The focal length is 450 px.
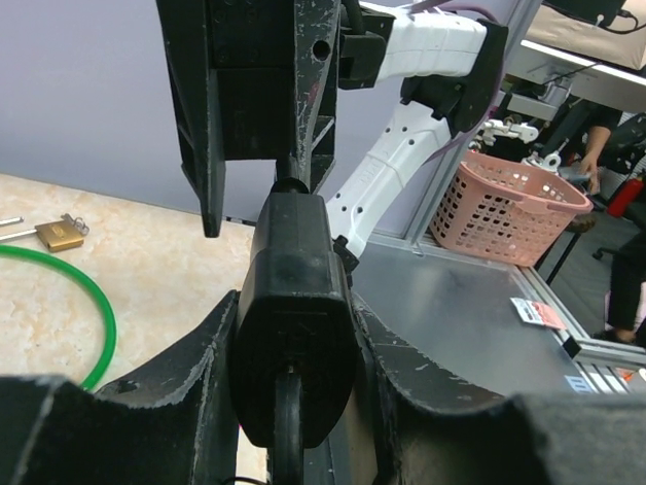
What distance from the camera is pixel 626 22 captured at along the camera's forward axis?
0.833 m

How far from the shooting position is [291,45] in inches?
8.01

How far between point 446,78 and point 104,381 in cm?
50.0

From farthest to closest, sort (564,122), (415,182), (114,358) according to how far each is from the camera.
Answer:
(564,122), (415,182), (114,358)

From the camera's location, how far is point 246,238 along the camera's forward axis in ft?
2.502

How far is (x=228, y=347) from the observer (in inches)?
3.65

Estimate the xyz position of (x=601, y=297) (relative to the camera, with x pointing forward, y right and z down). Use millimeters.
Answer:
(2931, 1767, 348)

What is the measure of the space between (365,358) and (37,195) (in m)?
0.758

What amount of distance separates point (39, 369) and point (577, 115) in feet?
4.753

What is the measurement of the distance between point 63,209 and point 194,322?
30.4cm

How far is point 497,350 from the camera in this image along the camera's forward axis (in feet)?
2.344

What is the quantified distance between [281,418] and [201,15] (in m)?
0.169

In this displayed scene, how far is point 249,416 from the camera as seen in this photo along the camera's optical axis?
0.331ft

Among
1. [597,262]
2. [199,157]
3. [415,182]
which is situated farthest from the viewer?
[597,262]

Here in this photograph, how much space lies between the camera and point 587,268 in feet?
10.742

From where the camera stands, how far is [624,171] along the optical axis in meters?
4.325

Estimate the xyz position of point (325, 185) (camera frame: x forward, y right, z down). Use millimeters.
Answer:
(848, 3, -107)

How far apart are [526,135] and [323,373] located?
1405 millimetres

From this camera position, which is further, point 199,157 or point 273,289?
point 199,157

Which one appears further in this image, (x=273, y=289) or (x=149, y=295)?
(x=149, y=295)

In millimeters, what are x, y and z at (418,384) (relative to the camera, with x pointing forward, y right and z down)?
(75, 16, 24)

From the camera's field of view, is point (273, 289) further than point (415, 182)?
No

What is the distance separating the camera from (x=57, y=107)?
0.714 meters
